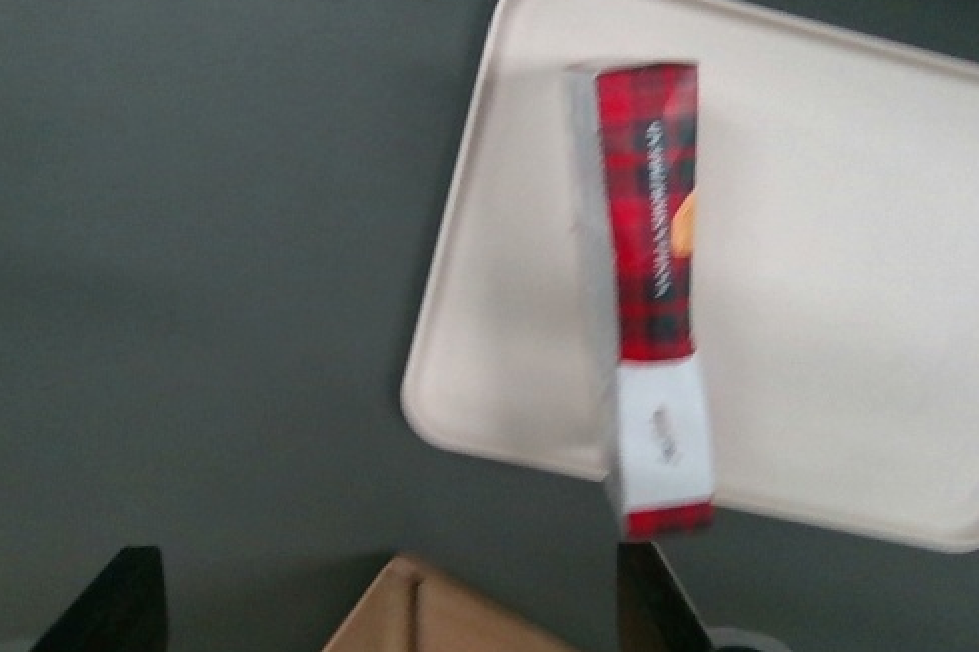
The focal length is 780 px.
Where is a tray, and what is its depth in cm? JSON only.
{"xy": [915, 271], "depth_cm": 42.5}
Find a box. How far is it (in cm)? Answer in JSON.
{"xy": [651, 291], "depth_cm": 30.6}
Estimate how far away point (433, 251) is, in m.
0.419
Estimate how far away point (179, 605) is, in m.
0.478
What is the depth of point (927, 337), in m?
0.436
